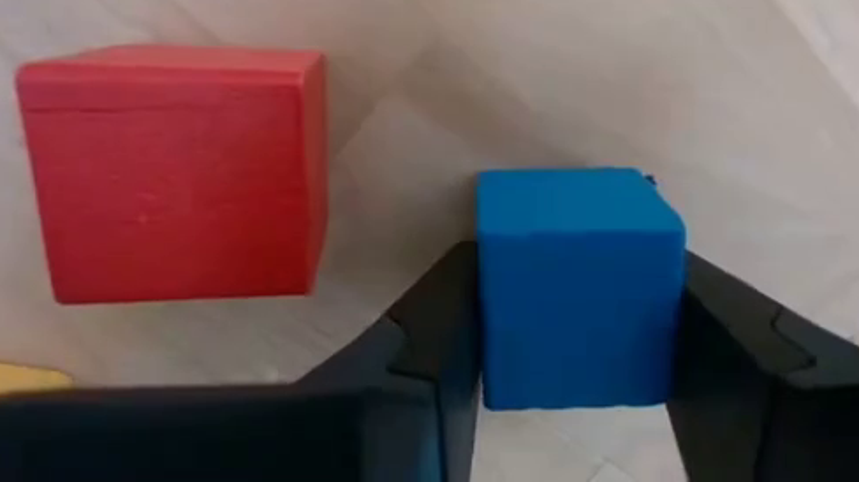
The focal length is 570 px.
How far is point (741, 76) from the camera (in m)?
0.106
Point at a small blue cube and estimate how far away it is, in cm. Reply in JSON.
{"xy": [581, 233], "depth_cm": 7.9}
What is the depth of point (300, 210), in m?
0.072
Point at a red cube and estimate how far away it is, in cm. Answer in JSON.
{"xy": [175, 131], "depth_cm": 6.6}
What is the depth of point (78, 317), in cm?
9.5
